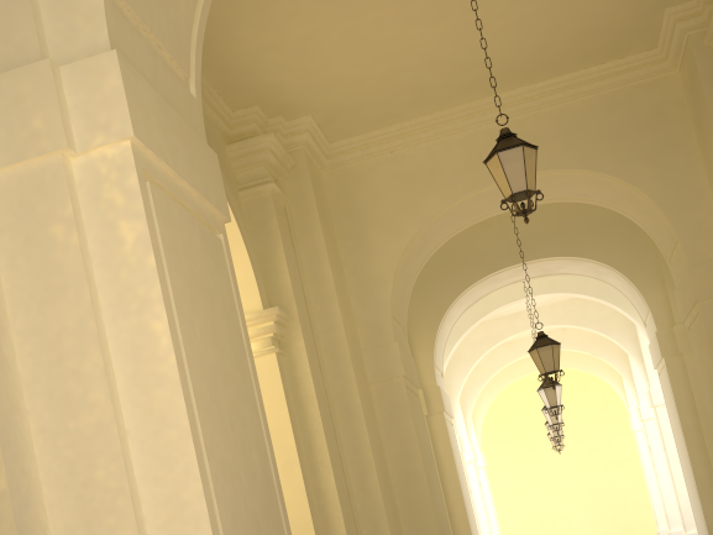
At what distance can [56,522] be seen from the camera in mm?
4728

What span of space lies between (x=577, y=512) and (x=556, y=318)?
45.7 ft

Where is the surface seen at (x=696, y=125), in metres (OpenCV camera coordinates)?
(3.98, -1.63, 13.13)

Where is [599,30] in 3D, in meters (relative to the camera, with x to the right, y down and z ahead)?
(2.69, -2.57, 12.58)

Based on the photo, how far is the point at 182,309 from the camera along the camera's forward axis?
5.20m

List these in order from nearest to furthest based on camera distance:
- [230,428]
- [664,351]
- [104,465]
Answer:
[104,465] < [230,428] < [664,351]

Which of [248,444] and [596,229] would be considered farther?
[596,229]

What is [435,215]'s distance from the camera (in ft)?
45.2

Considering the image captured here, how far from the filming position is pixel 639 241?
1763 cm

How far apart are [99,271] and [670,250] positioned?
10.1 m

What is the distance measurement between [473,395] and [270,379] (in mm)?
19625

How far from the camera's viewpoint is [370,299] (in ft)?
44.6

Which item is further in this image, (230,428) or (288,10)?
(288,10)

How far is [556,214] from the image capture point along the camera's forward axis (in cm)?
1797

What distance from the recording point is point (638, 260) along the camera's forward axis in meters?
17.6

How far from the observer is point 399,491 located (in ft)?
42.6

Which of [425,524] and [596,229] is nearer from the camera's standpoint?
[425,524]

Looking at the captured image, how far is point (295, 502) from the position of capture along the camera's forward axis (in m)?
11.1

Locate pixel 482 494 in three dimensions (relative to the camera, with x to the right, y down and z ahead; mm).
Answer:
(3537, 6322, 29739)

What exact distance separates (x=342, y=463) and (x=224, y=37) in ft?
15.1

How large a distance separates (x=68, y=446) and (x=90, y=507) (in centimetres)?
29

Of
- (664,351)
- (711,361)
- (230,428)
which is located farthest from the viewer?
(664,351)

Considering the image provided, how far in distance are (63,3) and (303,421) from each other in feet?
22.6
